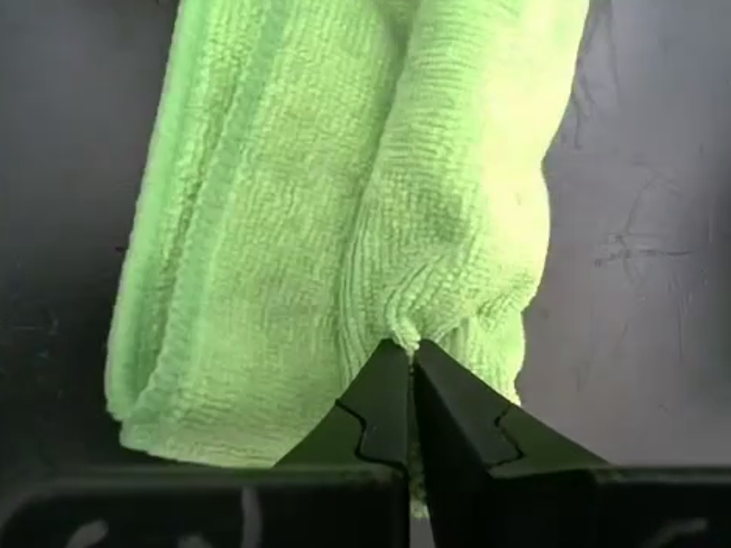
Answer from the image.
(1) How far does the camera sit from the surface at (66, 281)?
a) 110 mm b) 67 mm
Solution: a
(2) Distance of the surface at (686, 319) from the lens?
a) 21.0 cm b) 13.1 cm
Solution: a
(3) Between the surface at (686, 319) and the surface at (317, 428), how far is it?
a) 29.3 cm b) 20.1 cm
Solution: b
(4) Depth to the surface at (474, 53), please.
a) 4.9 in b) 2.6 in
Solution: a
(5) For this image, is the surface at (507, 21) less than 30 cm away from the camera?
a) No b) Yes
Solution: b
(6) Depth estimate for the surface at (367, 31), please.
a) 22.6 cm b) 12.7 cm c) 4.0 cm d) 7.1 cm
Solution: b
